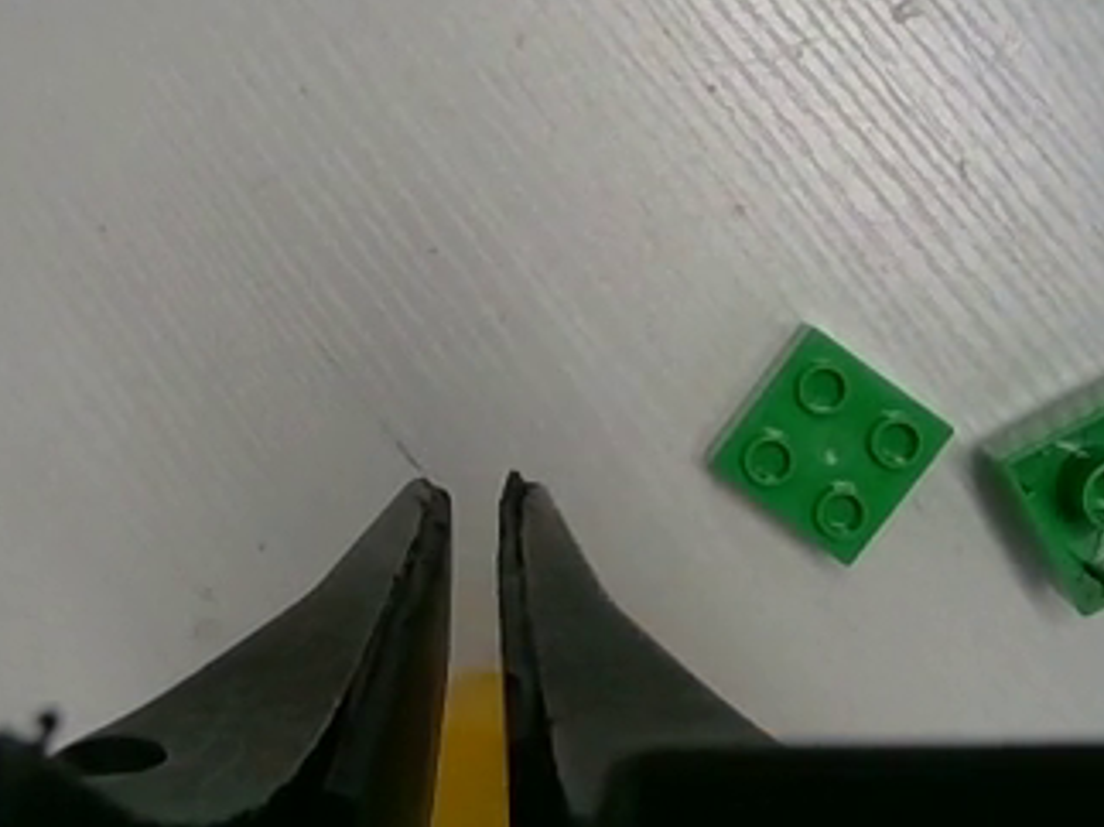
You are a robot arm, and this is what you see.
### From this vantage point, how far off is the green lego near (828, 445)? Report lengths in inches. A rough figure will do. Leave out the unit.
9

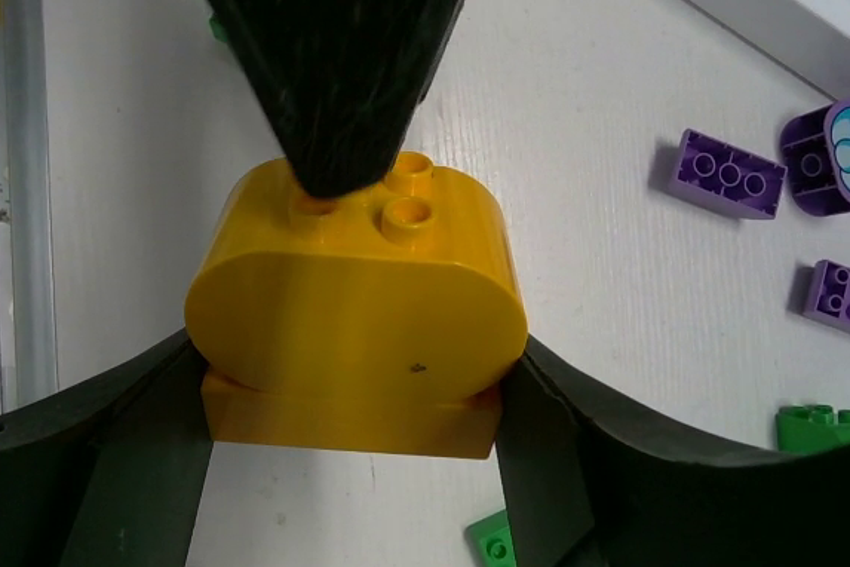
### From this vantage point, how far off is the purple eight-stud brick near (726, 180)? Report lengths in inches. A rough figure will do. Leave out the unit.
13

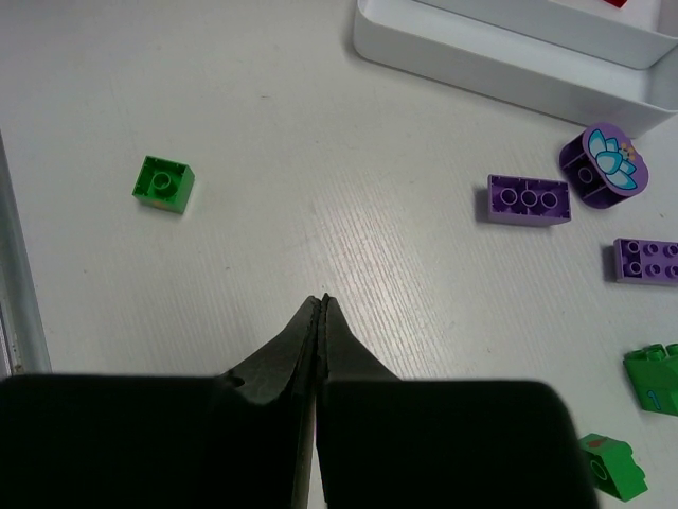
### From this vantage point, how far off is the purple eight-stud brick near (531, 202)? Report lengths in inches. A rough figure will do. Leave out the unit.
13

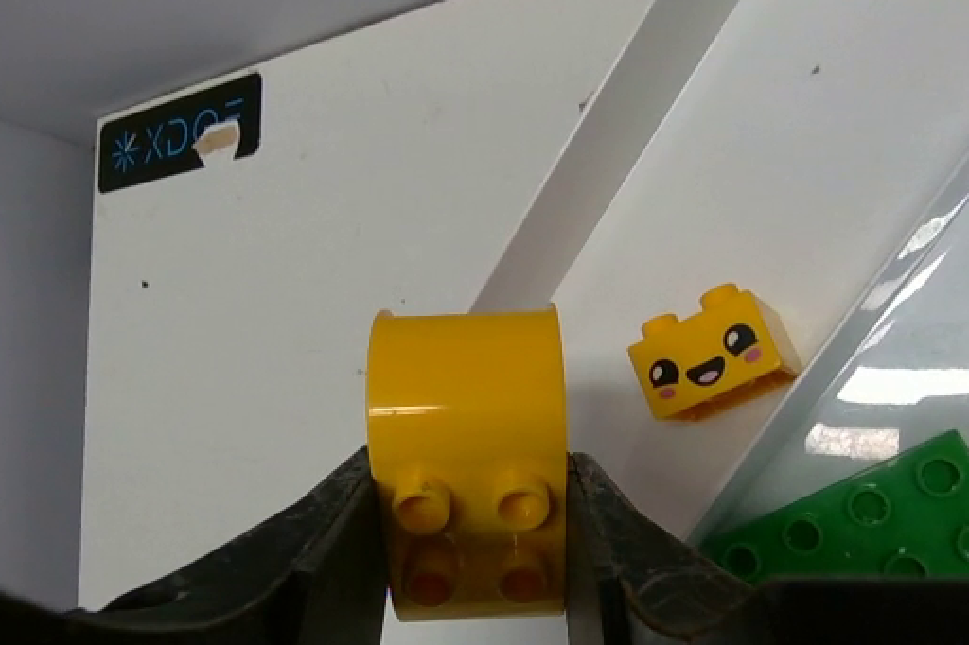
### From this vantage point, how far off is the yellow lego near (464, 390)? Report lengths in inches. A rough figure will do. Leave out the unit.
5

